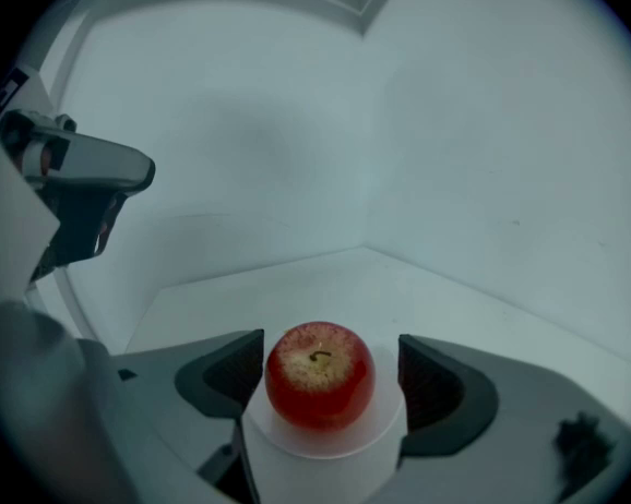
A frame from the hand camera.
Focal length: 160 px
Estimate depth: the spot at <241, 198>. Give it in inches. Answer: It's about 14.5 in away.
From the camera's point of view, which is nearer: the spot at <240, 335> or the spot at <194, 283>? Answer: The nearer one is the spot at <240, 335>.
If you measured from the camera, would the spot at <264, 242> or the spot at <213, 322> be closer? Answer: That would be the spot at <213, 322>.
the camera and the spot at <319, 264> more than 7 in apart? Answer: yep
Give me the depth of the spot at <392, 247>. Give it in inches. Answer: About 17.6 in.
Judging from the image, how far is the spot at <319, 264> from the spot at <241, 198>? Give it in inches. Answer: Straight line: 9.9 in.
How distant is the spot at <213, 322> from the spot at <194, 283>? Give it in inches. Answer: Around 6.9 in.
